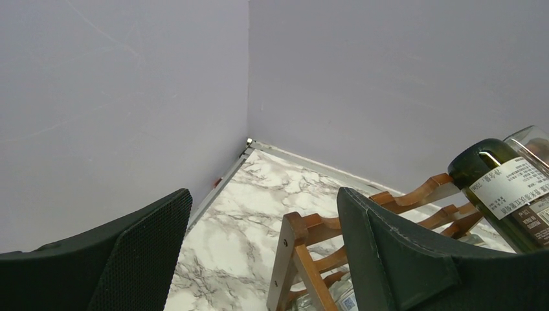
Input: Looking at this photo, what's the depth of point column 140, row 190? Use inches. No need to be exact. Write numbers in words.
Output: Seventeen inches
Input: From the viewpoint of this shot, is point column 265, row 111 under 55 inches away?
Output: Yes
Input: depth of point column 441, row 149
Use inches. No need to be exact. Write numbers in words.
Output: Twenty-two inches
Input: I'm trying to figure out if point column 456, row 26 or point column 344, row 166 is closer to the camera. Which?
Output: Point column 456, row 26
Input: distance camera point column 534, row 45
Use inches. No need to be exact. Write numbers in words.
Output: Sixteen inches
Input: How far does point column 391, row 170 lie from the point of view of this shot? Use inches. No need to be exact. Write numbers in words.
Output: Twenty-six inches
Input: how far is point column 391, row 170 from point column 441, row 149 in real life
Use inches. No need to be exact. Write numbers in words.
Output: Five inches
